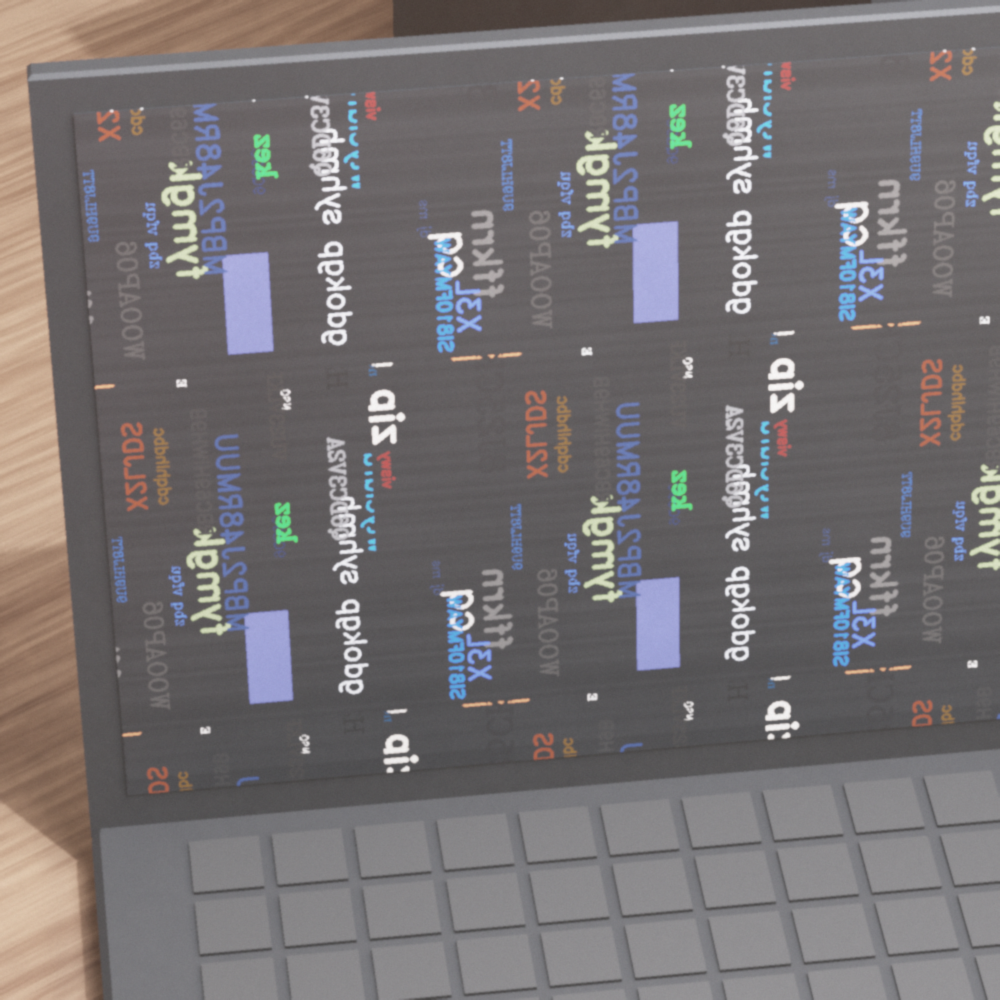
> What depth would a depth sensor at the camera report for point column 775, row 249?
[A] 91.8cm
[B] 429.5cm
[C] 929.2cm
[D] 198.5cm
[A]
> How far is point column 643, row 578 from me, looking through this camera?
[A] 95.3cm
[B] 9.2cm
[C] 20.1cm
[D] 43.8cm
[A]
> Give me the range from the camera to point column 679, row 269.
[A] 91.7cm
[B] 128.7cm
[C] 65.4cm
[A]
